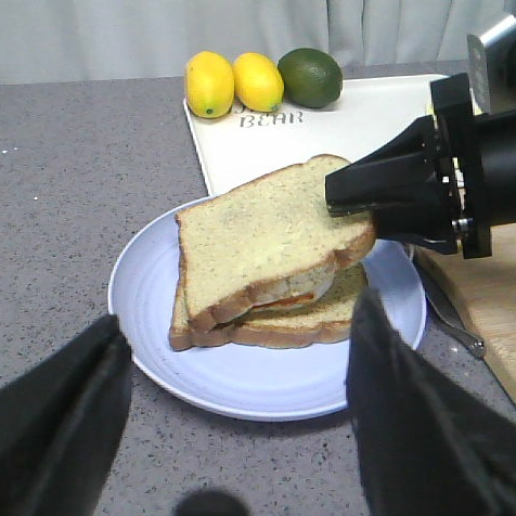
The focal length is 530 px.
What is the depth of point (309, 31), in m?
0.744
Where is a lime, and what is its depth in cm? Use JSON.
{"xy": [309, 76], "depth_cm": 63.4}
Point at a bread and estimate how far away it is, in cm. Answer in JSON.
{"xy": [266, 232], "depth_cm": 35.8}
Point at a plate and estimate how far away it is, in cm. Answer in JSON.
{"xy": [250, 389], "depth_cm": 34.5}
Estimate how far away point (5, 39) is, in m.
0.670
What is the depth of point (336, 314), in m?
0.368
